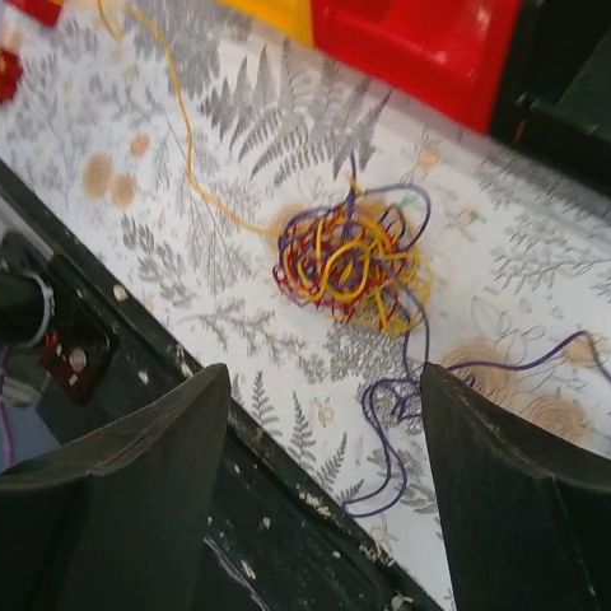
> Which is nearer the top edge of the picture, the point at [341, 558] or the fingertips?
The fingertips
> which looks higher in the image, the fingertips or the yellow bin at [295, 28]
The yellow bin at [295, 28]
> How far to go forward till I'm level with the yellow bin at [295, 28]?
23.3 centimetres
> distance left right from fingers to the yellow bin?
Left 1.9 centimetres
